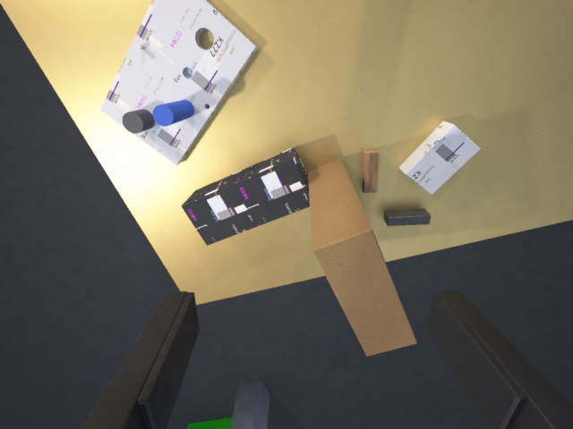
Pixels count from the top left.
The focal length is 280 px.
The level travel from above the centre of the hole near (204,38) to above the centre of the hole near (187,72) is 4 cm.
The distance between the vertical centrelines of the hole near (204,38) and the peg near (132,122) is 13 cm.
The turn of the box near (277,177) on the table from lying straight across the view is 24 deg.
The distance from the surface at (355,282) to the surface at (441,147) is 23 cm.
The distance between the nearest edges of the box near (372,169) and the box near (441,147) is 3 cm.
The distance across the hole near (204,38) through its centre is 2 cm.
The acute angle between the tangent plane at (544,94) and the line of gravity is 90 deg.
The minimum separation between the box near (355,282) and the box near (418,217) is 3 cm.
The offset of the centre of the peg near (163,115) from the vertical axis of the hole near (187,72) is 4 cm.
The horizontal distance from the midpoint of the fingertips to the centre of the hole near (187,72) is 16 cm.
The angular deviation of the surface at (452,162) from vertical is 90 deg.
